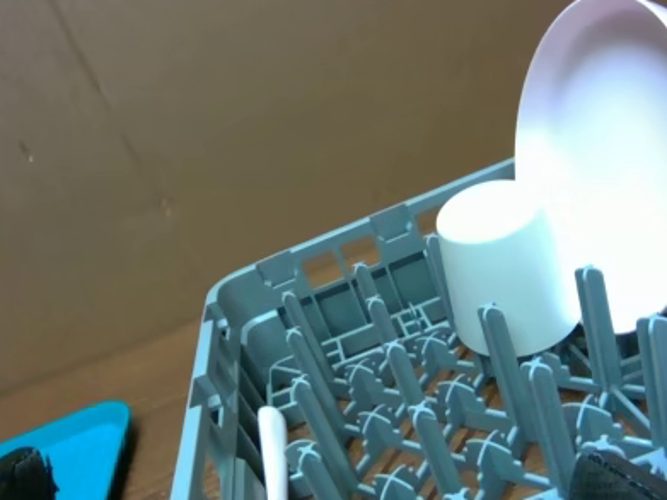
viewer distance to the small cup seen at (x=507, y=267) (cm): 29.4
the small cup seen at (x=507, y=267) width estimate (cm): 6.5
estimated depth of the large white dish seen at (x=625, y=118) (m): 0.301
